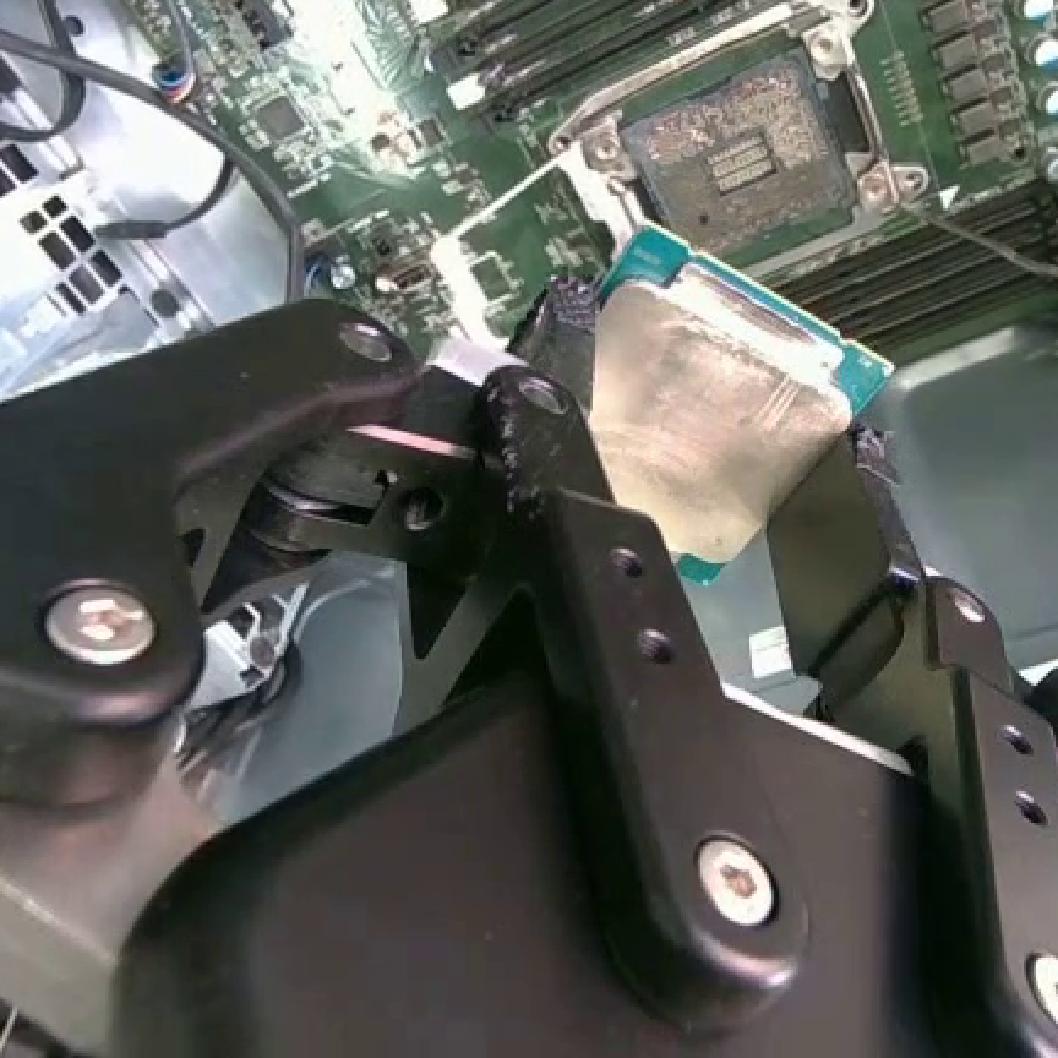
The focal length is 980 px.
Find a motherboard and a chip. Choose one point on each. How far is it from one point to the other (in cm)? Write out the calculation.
Motherboard: pixel (486, 77), depth ≈ 27.3 cm
Chip: pixel (735, 162), depth ≈ 29.7 cm
Difference in the image plane ≈ 7.5 cm
Depth difference = 29.7 − 27.3 = 2.4 cm
Distance = √(difference in the image plane² + depth difference²) = √(7.5² + 2.4²) = 7.9 cm
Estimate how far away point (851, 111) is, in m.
0.29
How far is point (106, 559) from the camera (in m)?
0.07
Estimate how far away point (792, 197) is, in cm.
30.3
